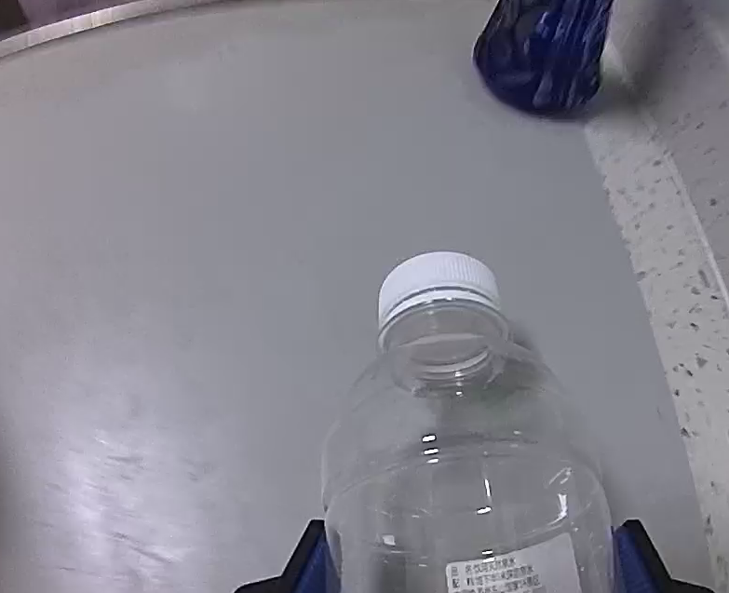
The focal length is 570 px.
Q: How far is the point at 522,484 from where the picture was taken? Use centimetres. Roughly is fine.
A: That's 10cm.
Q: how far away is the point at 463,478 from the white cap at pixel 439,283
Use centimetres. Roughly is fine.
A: Best guess: 5cm.
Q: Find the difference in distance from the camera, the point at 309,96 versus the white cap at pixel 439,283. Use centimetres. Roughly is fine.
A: Something like 9cm.
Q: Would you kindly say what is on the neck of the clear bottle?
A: A white ridged cap
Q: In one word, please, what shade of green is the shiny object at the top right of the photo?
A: Blue
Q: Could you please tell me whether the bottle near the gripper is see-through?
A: Yes, it's see-through.
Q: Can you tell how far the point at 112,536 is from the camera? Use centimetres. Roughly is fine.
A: 14cm or so.
